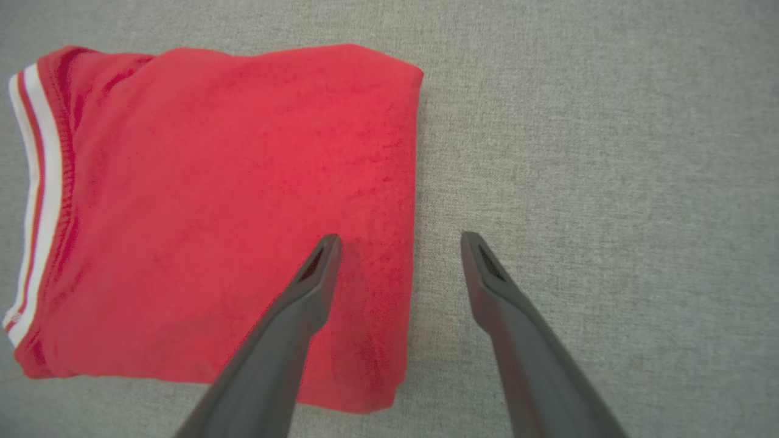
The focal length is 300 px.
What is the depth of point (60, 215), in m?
0.150
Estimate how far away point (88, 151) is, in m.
0.150
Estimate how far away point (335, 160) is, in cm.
12.5
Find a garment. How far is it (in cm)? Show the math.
Location: (212, 156)
Edges: (200, 381), (217, 52)
Span in the image = sqrt((217 - 200)^2 + (381 - 52)^2) = 329 px
Real span ≈ 15.1 cm
Depth = focal length * real span / span in the image = 300 * 15.1 / 329 = 13.8 cm
